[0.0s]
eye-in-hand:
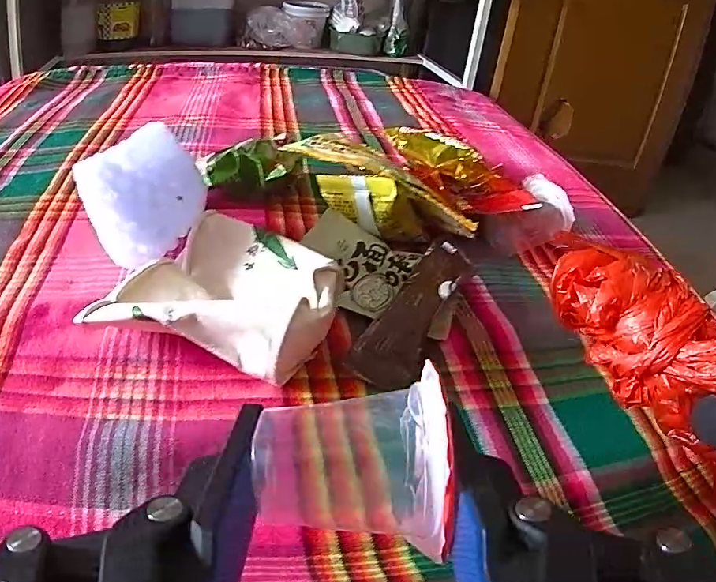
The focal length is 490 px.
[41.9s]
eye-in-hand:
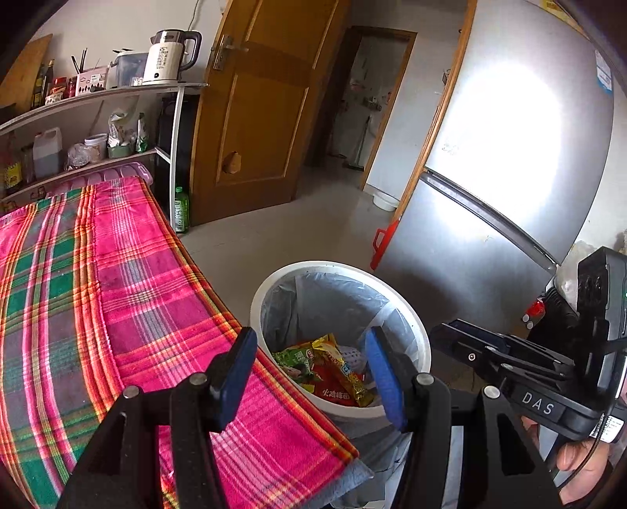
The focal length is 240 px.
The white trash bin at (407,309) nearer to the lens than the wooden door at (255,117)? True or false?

true

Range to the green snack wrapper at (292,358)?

32.4 cm

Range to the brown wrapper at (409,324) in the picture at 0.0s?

19.4 cm

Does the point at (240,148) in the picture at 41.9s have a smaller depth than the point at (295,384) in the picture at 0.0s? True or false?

false

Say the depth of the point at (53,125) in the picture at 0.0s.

33.2 cm

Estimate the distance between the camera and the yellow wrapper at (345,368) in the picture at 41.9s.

33.1 cm

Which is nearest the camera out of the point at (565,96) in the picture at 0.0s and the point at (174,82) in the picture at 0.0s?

the point at (174,82) in the picture at 0.0s

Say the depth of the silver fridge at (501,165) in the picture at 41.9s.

41.5 cm

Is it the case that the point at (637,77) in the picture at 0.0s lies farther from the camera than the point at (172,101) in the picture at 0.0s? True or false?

true

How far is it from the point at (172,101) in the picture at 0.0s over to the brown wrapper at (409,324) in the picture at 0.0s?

33.7 cm

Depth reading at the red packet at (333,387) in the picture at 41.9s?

33.8 cm

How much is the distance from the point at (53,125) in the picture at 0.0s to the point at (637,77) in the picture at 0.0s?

149.9 cm

